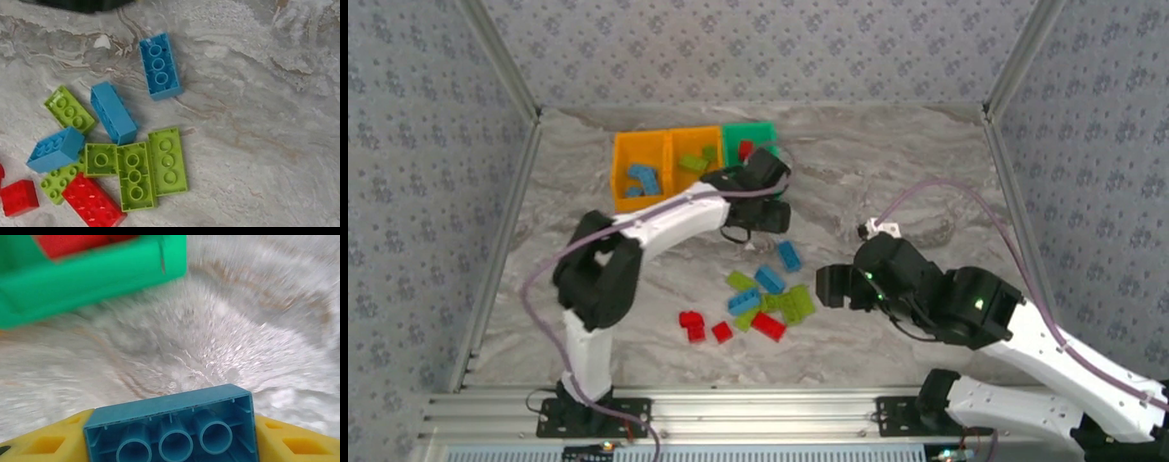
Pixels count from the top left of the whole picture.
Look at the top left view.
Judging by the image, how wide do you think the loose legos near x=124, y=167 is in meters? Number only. 0.031
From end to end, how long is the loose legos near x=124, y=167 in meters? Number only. 0.064
